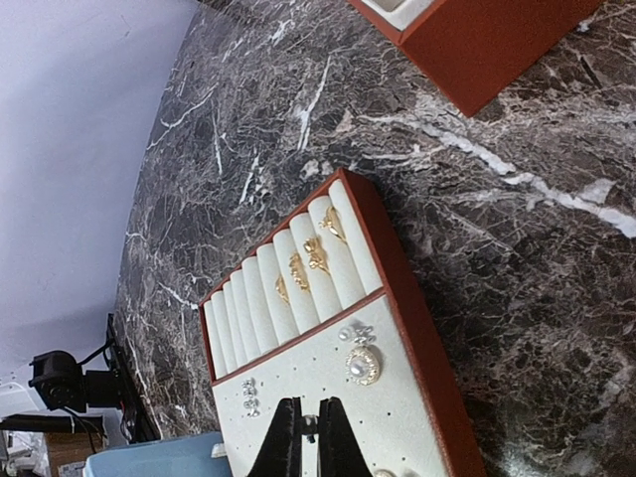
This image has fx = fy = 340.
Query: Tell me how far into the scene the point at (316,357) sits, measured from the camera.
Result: Somewhere near 14.6 centimeters.
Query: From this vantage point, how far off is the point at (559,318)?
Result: It's roughly 9.4 centimeters from the lens.
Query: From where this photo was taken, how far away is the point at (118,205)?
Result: About 59.4 centimeters.
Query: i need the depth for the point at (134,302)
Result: 46.8 centimeters, roughly.
